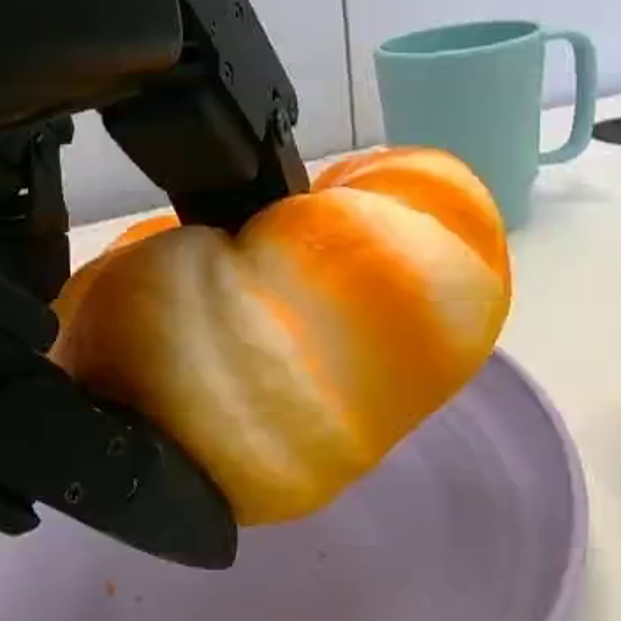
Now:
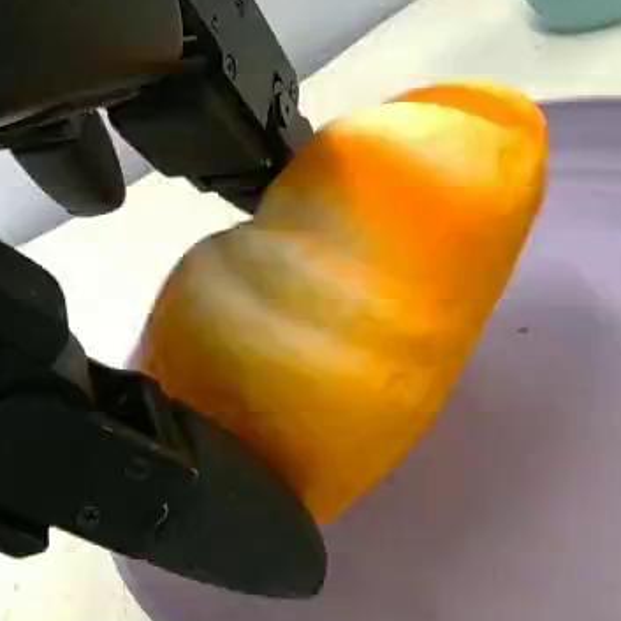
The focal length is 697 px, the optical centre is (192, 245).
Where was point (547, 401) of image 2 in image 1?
[298, 557]
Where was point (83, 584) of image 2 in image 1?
out of view
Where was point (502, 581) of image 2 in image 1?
out of view
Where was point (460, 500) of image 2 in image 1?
out of view
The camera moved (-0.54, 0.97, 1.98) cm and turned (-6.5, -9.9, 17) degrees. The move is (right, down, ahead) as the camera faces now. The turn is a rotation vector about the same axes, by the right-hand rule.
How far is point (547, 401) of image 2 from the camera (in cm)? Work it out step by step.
In image 1: (298, 557)
Lens distortion: small
Without the rotation = (298, 557) rotated by (6.5, 9.9, -17) degrees = (495, 419)
Parallax in x = 495 − 547 = -52 px
Pixels from centre = 495 − 192 = 303 px
Depth = (focal length × move right − pixels from centre × move ahead) ÷ parallax = (697 × (-0.54) − 303 × 1.98) ÷ (-52) = (-376.38 − 599.94) ÷ (-52) = -976.32 ÷ (-52) = 18.8 cm
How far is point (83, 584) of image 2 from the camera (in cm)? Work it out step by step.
In image 1: out of view, so can't triangulate
Depth ≈ 21.5 cm
